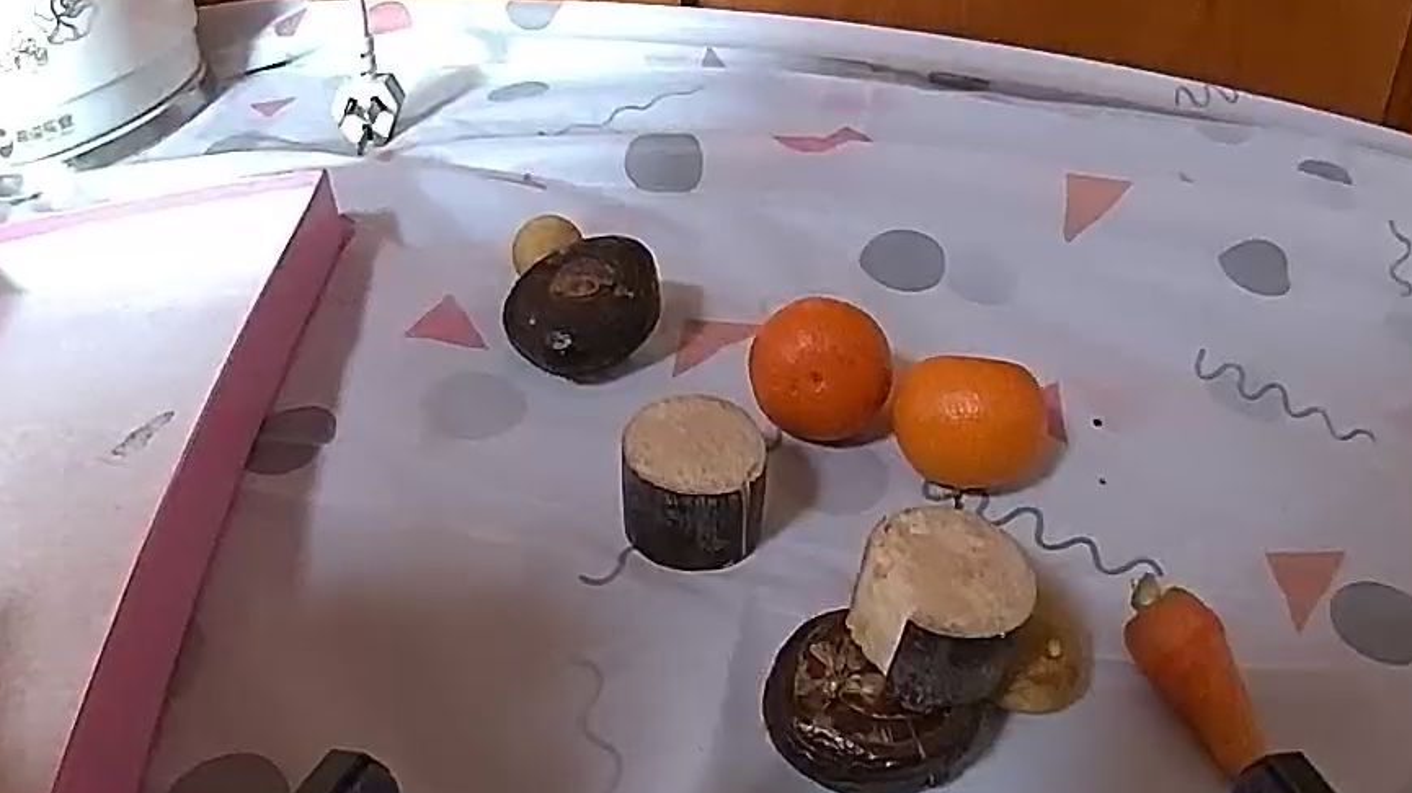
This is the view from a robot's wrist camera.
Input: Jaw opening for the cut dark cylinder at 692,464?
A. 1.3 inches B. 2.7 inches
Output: A
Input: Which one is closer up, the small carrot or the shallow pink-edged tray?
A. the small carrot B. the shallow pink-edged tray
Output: A
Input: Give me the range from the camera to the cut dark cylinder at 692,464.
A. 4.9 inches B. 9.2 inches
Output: B
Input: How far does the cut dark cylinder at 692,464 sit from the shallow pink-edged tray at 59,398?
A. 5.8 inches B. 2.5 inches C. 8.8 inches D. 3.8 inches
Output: C
